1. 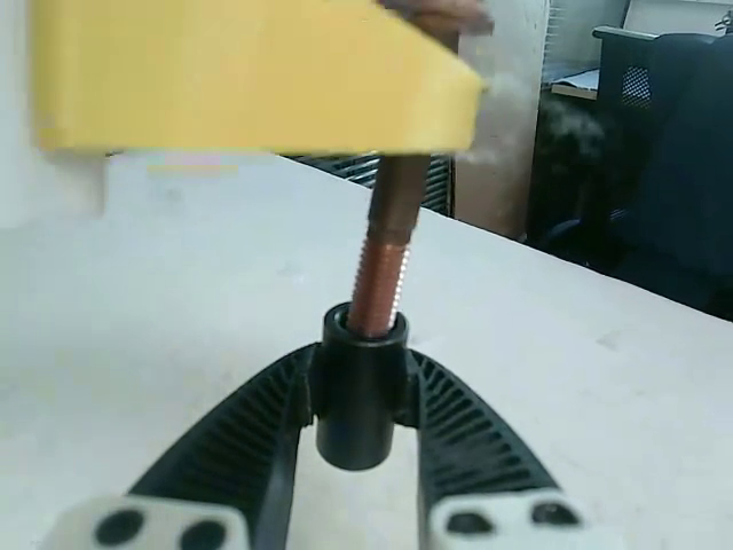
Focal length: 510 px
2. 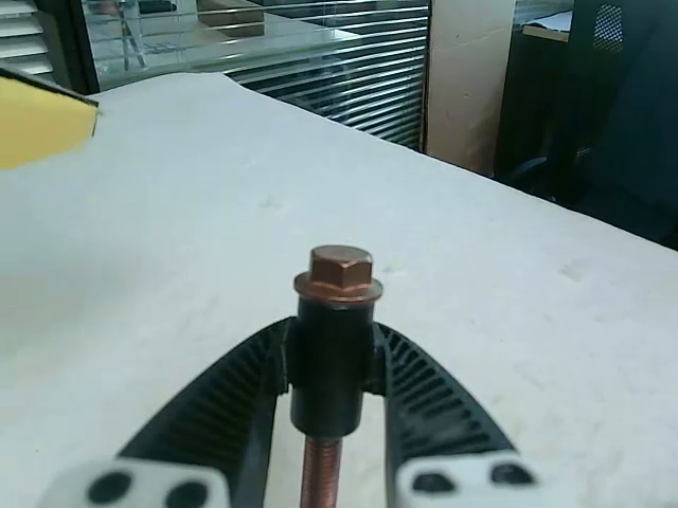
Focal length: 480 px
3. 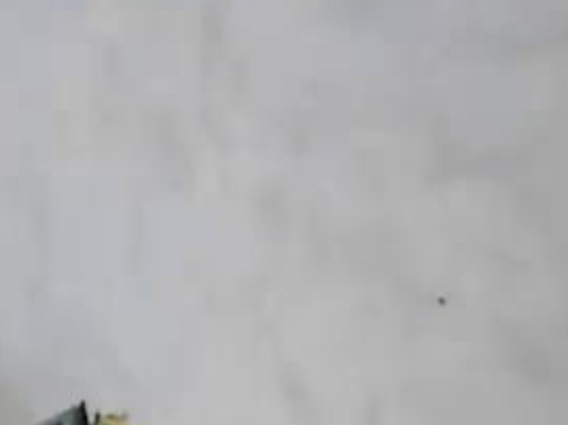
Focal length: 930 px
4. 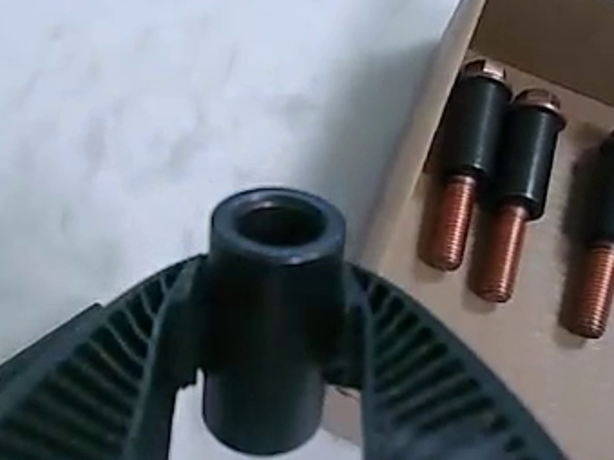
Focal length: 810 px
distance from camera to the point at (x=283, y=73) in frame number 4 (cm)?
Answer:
28.3 centimeters.
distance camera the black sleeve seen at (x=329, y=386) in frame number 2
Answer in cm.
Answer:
12.0 centimeters.
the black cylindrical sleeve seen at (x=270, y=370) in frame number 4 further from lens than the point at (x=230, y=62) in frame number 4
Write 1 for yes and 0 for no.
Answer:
0
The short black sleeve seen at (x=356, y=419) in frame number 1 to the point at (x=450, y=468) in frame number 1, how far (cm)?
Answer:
4.1 centimeters.
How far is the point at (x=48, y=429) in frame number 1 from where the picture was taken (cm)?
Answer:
26.8 centimeters.
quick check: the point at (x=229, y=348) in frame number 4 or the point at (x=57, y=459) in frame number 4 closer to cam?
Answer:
The point at (x=57, y=459) in frame number 4.
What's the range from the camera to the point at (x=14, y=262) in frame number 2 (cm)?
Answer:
32.6 centimeters.
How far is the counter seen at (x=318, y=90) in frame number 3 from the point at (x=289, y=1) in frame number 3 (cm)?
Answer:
1.7 centimeters.
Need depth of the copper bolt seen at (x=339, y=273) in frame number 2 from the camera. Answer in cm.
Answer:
11.4 centimeters.
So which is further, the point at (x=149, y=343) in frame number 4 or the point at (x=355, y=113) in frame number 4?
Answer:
The point at (x=355, y=113) in frame number 4.
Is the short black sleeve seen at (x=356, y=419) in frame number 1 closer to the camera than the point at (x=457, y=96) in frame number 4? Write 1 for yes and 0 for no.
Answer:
1
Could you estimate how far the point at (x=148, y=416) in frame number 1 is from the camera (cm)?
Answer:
28.1 centimeters.
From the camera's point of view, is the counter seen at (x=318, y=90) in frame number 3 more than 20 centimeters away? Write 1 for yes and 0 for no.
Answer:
0
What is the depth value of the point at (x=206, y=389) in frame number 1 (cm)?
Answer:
30.3 centimeters.
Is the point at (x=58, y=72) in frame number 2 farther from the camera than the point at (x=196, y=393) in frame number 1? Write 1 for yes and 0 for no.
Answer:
1
